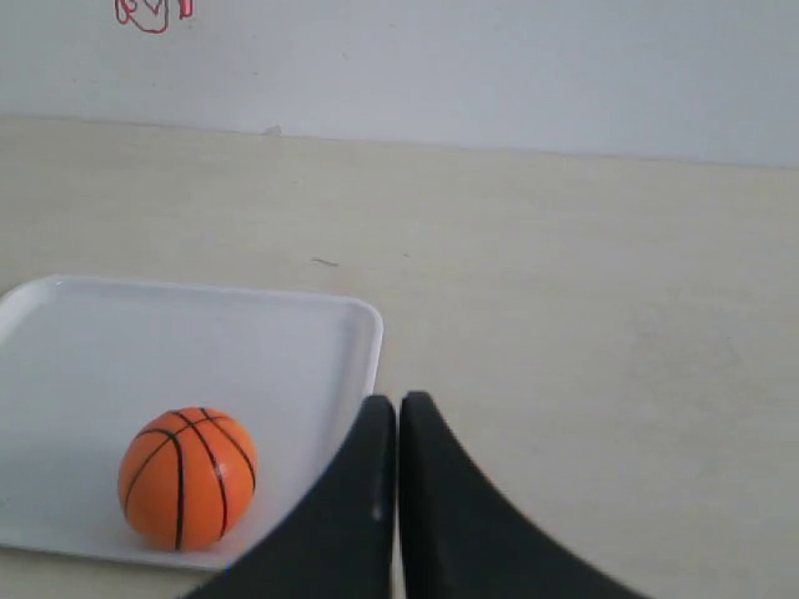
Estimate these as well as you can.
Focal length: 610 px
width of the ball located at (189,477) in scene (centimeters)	6
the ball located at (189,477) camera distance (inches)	10
